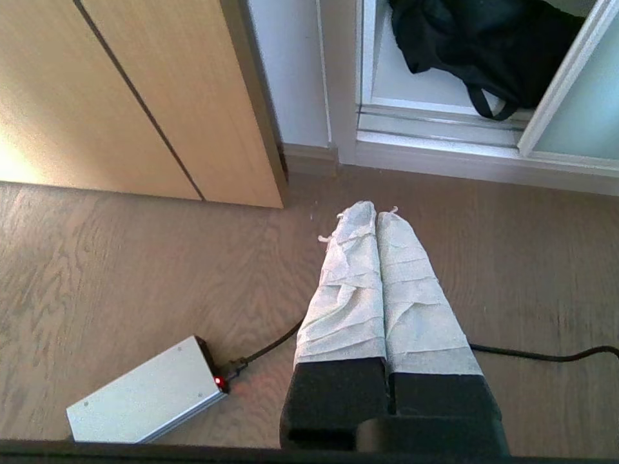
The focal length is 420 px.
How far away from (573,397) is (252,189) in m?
0.630

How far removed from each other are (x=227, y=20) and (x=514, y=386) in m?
0.656

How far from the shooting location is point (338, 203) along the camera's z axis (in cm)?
81.6

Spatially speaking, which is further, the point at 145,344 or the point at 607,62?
the point at 145,344

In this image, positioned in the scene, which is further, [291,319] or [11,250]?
[11,250]

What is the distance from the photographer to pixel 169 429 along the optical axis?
2.134 ft

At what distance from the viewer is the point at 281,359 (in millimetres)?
699

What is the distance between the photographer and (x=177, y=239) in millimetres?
813

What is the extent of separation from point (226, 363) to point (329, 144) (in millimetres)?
435

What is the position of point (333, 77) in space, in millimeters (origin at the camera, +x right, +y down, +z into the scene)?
(38, -239, 648)

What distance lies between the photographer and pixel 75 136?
2.230ft

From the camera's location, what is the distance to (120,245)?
32.25 inches

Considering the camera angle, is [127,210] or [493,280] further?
[127,210]

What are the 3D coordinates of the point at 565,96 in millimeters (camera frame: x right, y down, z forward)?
(391, -208, 618)

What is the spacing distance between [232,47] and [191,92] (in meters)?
0.105

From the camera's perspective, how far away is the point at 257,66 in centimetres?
61.3

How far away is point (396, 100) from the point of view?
82.6 centimetres

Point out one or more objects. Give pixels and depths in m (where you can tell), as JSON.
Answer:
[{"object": "black fabric bag", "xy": [480, 46], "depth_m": 0.765}, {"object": "red light", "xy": [219, 381], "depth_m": 0.655}, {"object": "black cable", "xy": [563, 357]}]
